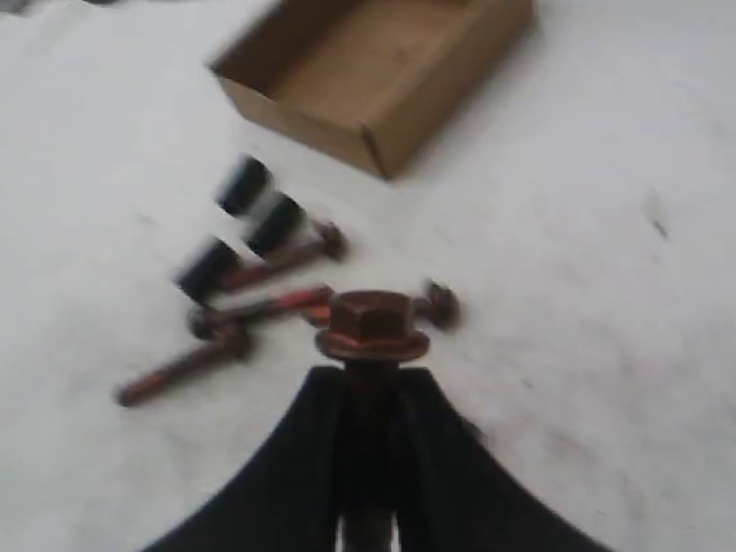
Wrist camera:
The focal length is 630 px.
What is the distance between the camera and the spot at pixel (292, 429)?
3.6 inches
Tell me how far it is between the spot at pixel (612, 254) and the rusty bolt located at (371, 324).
8.3 inches
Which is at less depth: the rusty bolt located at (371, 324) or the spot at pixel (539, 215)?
the rusty bolt located at (371, 324)
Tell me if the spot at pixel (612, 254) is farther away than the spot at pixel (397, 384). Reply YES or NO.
YES
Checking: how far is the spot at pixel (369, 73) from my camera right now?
17.0 inches
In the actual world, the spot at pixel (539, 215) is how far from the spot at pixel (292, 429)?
9.8 inches
